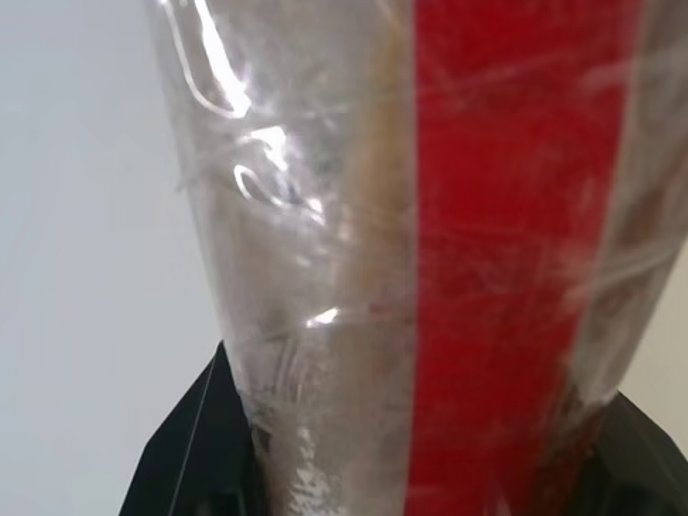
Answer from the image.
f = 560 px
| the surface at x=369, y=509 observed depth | 61 mm |
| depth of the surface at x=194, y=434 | 67 mm |
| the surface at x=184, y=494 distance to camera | 63 mm |
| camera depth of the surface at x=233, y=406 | 65 mm |
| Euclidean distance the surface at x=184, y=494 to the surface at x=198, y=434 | 7 mm |
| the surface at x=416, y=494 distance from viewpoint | 60 mm |
